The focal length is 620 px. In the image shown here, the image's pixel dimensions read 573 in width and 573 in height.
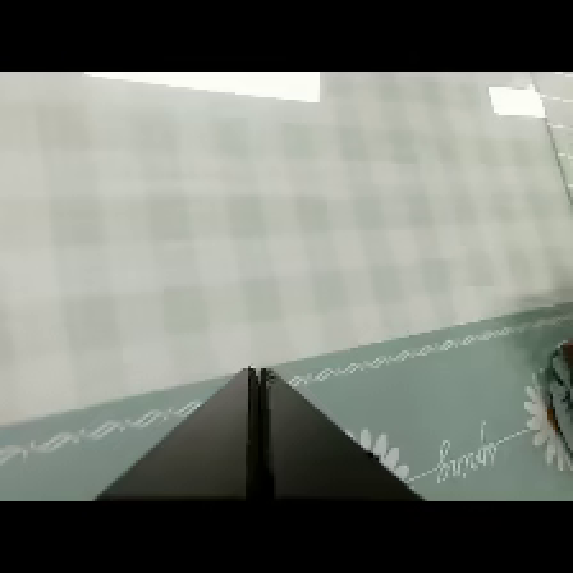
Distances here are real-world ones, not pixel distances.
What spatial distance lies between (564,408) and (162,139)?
0.56 metres

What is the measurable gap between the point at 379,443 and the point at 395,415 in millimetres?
36

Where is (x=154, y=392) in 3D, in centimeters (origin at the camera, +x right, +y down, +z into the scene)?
(-8.7, 7.5, 47.8)

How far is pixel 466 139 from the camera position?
79.3 cm

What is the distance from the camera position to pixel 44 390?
0.43 metres

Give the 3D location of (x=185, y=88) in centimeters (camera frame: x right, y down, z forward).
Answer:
(-7.6, -19.5, 57.3)

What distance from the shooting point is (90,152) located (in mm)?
504

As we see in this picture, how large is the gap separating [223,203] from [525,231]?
452 mm

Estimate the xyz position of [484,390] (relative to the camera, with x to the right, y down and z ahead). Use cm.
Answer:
(24.1, 10.4, 68.0)

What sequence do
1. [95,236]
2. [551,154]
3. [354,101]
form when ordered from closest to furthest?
[95,236] → [354,101] → [551,154]

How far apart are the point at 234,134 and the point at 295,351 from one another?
216mm

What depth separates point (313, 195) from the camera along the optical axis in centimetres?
62.3

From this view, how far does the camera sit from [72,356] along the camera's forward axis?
0.45 metres

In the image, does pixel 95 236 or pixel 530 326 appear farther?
pixel 530 326

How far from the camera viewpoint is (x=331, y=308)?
596mm

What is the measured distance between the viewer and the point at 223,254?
1.793 feet

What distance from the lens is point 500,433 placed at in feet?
2.21

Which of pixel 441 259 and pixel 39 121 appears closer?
pixel 39 121

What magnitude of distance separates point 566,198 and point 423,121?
28.1 centimetres

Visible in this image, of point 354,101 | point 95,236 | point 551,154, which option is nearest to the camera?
point 95,236

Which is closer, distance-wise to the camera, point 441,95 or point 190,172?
point 190,172

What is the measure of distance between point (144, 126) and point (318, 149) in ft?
0.64

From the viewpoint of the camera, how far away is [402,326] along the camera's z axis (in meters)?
0.64
